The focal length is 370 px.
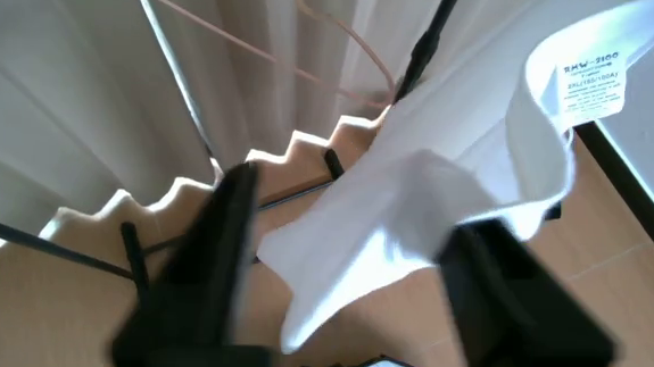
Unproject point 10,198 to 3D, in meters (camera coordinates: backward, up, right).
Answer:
(-0.999, -0.042, -0.894)

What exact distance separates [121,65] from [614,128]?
1651mm

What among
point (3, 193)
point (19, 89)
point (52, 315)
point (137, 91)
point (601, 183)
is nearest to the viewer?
point (19, 89)

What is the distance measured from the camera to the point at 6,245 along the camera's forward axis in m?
1.194

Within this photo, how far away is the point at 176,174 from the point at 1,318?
0.697 metres

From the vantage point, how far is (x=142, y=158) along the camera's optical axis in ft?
3.429

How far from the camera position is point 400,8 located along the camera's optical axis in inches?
36.19

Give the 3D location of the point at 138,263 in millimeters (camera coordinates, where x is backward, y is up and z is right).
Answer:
(-1182, -261, -619)

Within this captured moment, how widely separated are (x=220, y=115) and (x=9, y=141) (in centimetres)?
46.9

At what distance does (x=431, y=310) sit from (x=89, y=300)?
43.97 inches

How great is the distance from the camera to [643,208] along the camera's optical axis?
1.421 m

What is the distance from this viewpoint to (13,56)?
589mm

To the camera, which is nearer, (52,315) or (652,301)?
(52,315)

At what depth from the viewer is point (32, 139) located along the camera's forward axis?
806 millimetres

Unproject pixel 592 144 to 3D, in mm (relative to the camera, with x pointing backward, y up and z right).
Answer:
(-1528, 155, 1058)

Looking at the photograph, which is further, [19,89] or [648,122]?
[648,122]

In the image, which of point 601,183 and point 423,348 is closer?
point 423,348

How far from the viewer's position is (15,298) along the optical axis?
1.133 meters

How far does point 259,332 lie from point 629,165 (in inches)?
57.73

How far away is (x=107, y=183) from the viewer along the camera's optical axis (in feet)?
3.787

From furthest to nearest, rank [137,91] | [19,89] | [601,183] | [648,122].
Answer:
[601,183] > [648,122] > [137,91] > [19,89]

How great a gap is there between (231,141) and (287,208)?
1.055ft

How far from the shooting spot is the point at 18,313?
1116mm
